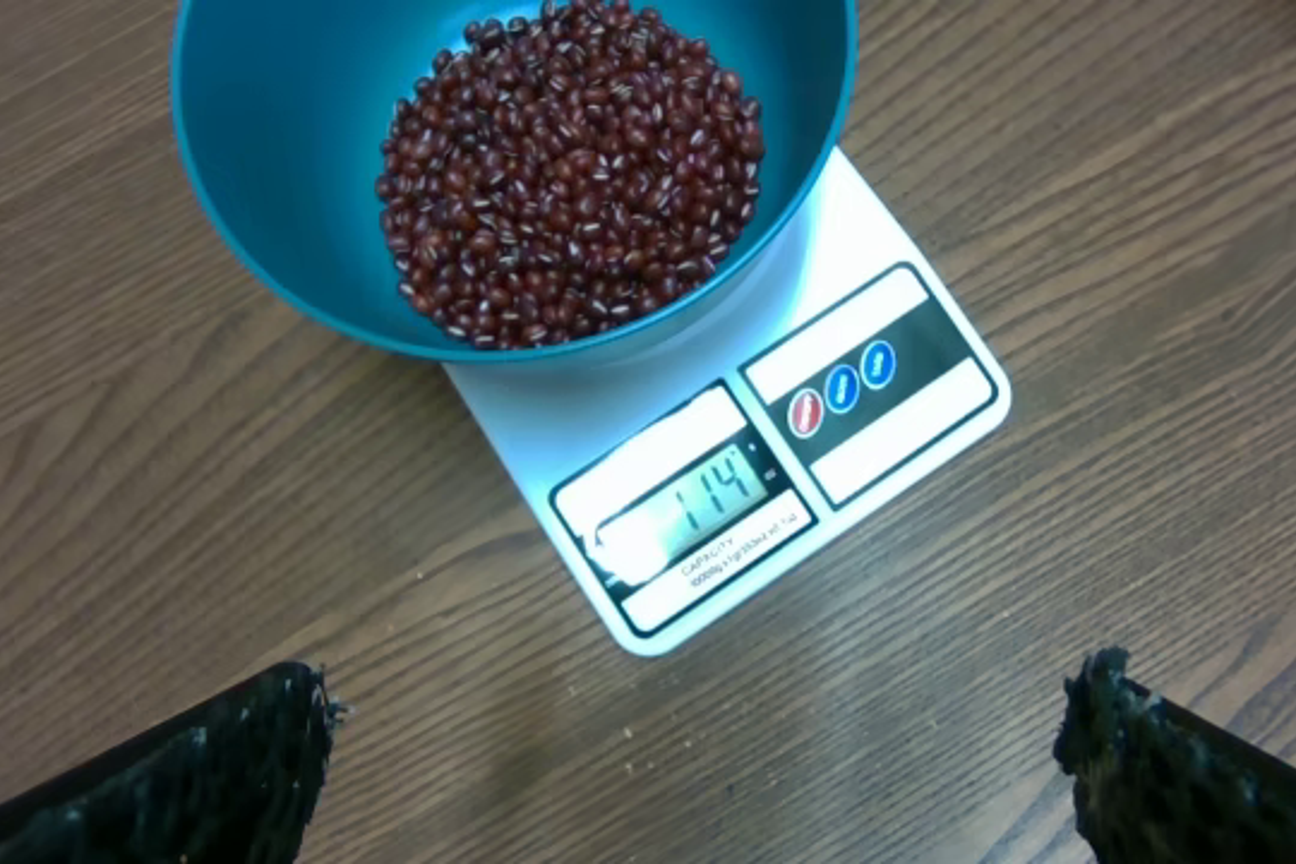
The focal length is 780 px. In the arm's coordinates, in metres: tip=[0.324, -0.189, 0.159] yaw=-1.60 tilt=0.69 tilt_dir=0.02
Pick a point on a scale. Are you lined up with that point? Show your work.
Scale: at (702, 454)
Where the gripper would land, going straight down: (724, 653)
Error right in the picture ≈ -0.008 m
Error up in the picture ≈ 0.063 m
Picture right, in the arm's axes = (cos(yaw), sin(yaw)) = (cos(-1.60), sin(-1.60)) = (-0.029, -1.000)
Picture up, in the arm's axes = (-sin(yaw), cos(yaw)) = (1.000, -0.029)
Move = error right × picture right + error up × picture up = -0.008 × (-0.029, -1.000) + 0.063 × (1.000, -0.029) = (0.063, 0.006) m
New position = tip + move = (0.324, -0.189) + (0.063, 0.006) = (0.387, -0.183) m
Length of the move = √(0.063² + 0.006²) = 0.063 m
Lined up (within 0.02 m)? 0.063 ≥ 0.02, so no
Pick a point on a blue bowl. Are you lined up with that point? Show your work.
Blue bowl: at (298, 70)
Where the gripper would land, going straight down: (724, 653)
Error right in the picture ≈ -0.122 m
Error up in the picture ≈ 0.162 m
Picture right, in the arm's axes = (cos(yaw), sin(yaw)) = (cos(-1.60), sin(-1.60)) = (-0.029, -1.000)
Picture up, in the arm's axes = (-sin(yaw), cos(yaw)) = (1.000, -0.029)
Move = error right × picture right + error up × picture up = -0.122 × (-0.029, -1.000) + 0.162 × (1.000, -0.029) = (0.166, 0.117) m
New position = tip + move = (0.324, -0.189) + (0.166, 0.117) = (0.490, -0.072) m
Length of the move = √(0.166² + 0.117²) = 0.203 m
Lined up (within 0.02 m)? 0.203 ≥ 0.02, so no
